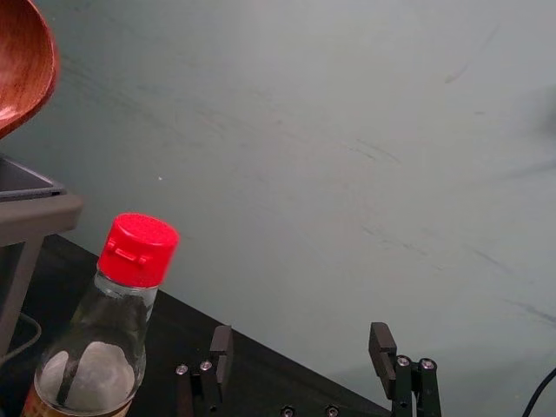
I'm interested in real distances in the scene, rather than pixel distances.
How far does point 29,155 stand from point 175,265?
403mm

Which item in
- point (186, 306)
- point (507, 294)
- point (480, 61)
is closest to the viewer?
point (186, 306)

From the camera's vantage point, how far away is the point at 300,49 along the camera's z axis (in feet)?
2.05

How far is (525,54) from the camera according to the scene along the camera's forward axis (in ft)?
1.88

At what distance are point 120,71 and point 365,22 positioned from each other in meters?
0.48

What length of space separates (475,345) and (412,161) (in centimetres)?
38.7

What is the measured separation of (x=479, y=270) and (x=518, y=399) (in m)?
0.28

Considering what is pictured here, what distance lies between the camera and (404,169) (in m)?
0.63

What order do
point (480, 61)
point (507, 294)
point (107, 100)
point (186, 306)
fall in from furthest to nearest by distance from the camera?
point (107, 100) > point (507, 294) > point (480, 61) > point (186, 306)

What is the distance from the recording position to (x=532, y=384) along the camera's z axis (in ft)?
2.19

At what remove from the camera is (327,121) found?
0.64m

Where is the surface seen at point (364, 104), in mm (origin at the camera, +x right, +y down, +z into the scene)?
(160, -192, 626)

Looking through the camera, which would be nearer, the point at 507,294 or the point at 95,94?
the point at 507,294

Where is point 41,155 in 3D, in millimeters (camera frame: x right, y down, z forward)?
(-515, -118, 740)

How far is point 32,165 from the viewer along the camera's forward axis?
2.452 ft

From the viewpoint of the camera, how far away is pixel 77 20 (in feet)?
2.22

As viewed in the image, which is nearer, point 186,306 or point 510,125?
point 186,306

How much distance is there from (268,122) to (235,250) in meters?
0.27

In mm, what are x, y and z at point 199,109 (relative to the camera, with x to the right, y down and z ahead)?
(-154, -198, 673)

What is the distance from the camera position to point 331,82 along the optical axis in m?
0.63

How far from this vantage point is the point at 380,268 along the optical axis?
674 mm

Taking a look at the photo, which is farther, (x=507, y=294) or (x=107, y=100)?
(x=107, y=100)

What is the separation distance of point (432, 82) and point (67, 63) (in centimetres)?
71.7
